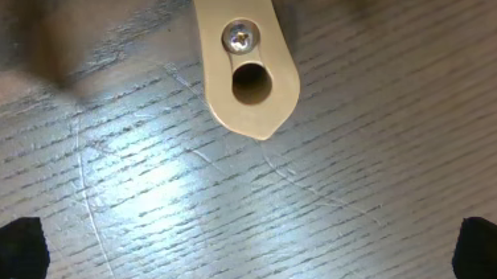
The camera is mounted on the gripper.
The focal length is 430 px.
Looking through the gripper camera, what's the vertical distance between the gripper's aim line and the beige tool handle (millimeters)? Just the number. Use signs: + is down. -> -26
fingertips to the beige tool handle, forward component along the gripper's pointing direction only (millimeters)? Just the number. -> 33
